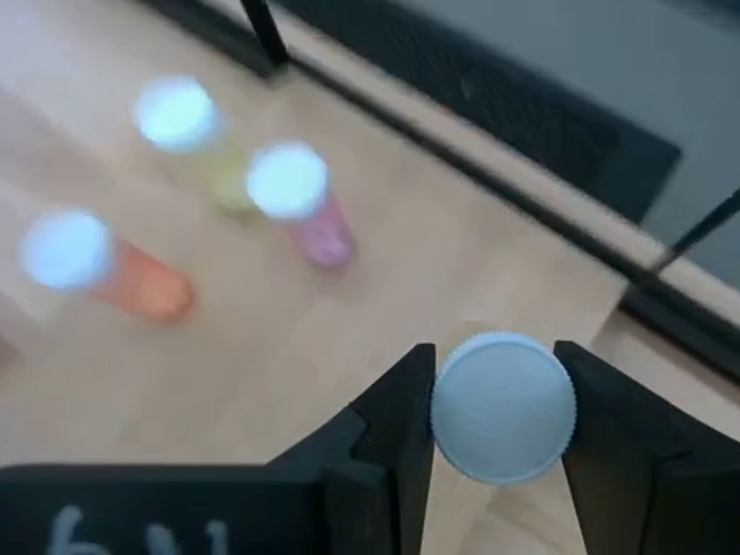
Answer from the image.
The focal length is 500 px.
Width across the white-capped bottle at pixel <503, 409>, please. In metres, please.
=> 0.025 m
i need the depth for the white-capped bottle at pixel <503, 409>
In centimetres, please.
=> 8.8 cm
